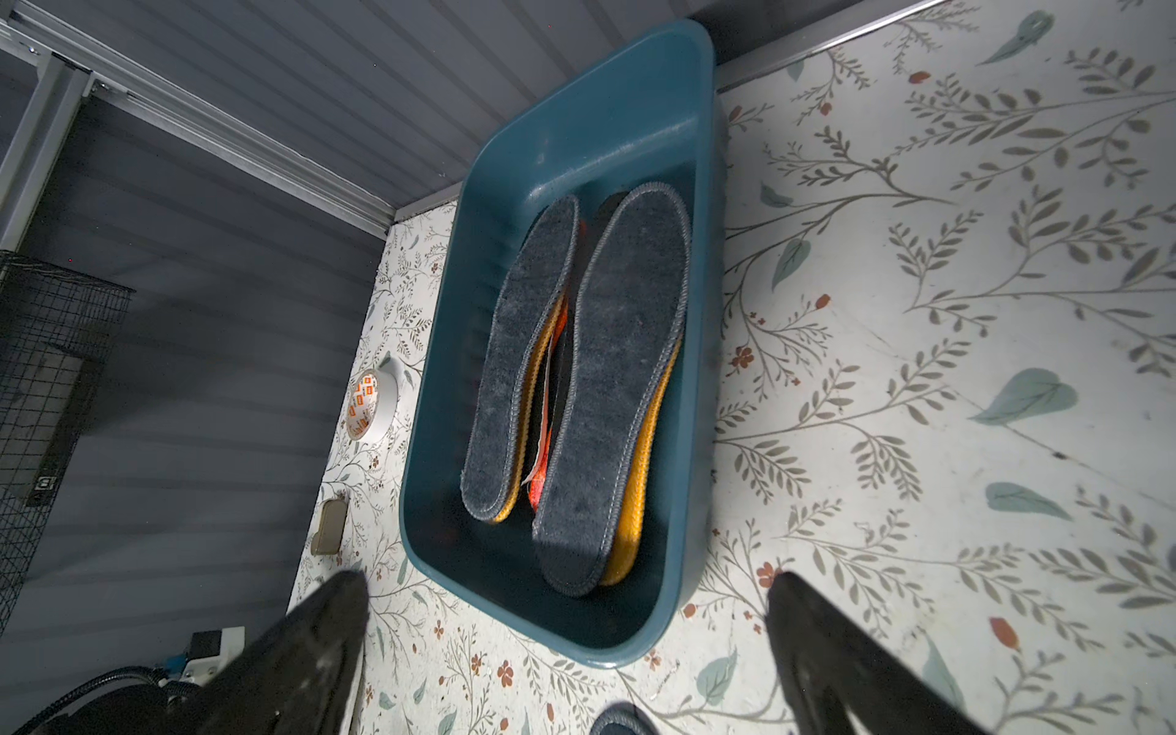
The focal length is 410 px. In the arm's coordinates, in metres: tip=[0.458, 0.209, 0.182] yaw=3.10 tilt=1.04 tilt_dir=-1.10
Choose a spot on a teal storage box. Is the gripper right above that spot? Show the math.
Teal storage box: pixel (573, 126)
Where the gripper would land: (778, 569)
Offset right in the image: about -0.089 m
Offset up in the image: about 0.308 m
Image right, in the arm's axes = (cos(yaw), sin(yaw)) = (cos(3.10), sin(3.10)) = (-0.999, 0.042)
Image up, in the arm's axes = (-sin(yaw), cos(yaw)) = (-0.042, -0.999)
Move = offset right * image right + offset up * image up = -0.089 * (-0.999, 0.042) + 0.308 * (-0.042, -0.999) = (0.076, -0.311) m
New position = tip + move = (0.458, 0.209) + (0.076, -0.311) = (0.534, -0.102) m
Length of the move = sqrt(0.076^2 + (-0.311)^2) = 0.320 m
Lined up (within 0.02 m)? 0.320 >= 0.02, so no
